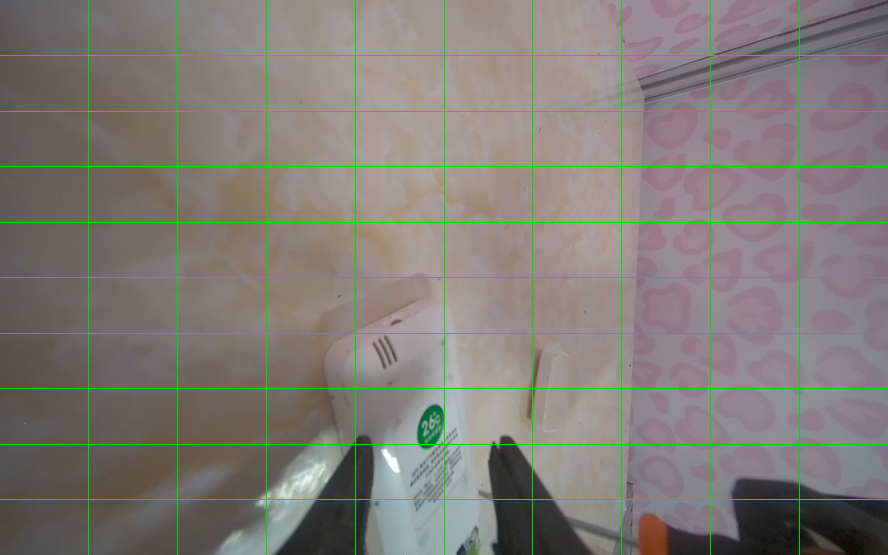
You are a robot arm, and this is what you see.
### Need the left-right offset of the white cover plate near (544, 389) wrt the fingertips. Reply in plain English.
The sideways correction needed to align the end effector with the white cover plate near (544, 389) is 82mm right.

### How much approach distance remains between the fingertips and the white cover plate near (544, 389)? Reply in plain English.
The fingertips would draw level with the white cover plate near (544, 389) after a forward move of 101mm.

